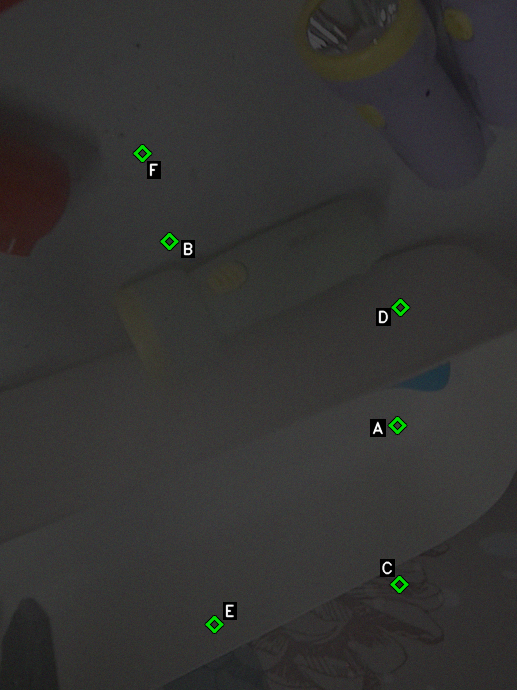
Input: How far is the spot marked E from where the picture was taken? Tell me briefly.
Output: Somewhere near 51.5 cm.
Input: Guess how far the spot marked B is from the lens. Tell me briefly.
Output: It's 31.2 cm away.
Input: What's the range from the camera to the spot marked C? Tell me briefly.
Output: Maybe 80.8 cm.
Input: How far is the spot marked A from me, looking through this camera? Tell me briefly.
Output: That's 56.0 cm.
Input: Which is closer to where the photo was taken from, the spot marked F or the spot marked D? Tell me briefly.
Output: The spot marked F sits closer.
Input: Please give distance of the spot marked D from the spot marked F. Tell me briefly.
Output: About 15.6 cm, straight-line.
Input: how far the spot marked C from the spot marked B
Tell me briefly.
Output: Somewhere around 59.9 cm.
